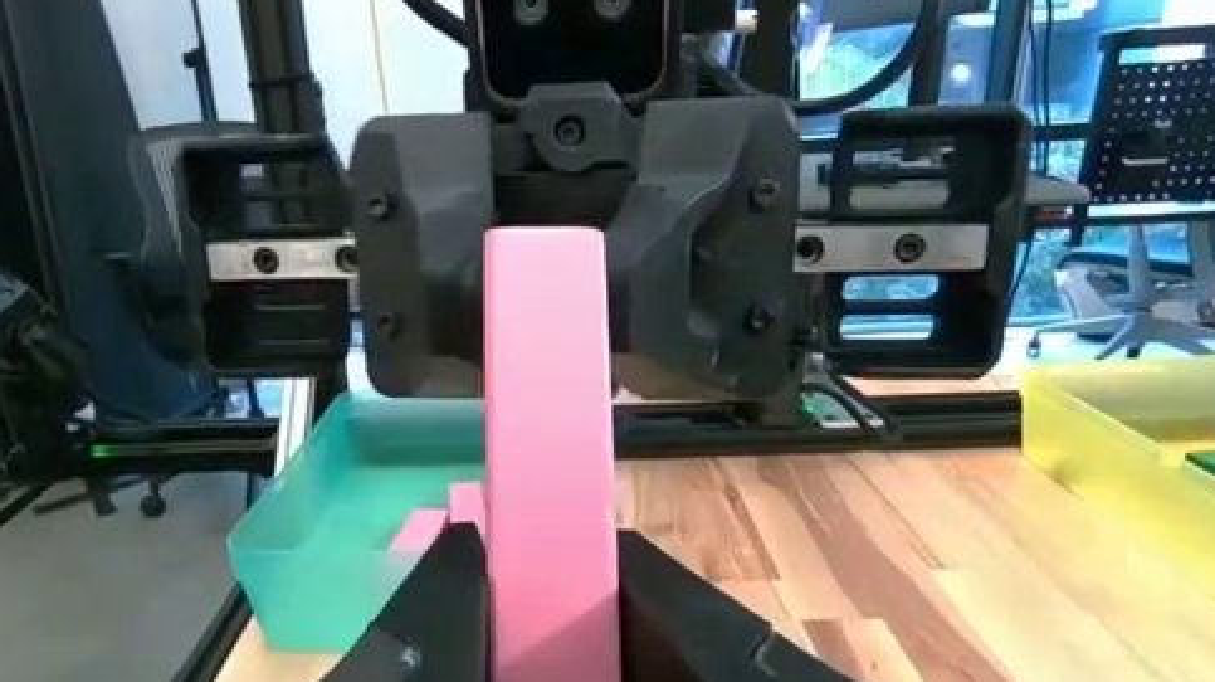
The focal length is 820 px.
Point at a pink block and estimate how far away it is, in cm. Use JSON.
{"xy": [547, 401], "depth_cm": 9.3}
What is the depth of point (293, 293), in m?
0.20
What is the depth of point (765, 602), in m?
0.47
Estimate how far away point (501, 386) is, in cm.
9.3
